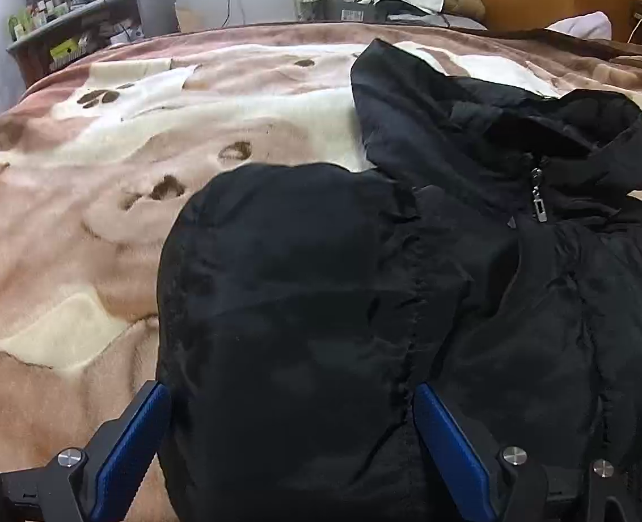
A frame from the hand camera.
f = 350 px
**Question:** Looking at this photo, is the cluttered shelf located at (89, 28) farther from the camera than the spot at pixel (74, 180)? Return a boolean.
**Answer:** true

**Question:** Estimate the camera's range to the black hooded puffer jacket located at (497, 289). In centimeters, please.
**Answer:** 12.6 cm

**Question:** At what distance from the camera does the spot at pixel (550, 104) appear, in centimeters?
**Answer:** 26.5 cm

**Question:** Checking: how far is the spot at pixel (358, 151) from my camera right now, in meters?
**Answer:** 0.327 m

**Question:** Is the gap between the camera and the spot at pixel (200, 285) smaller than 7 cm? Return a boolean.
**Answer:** false

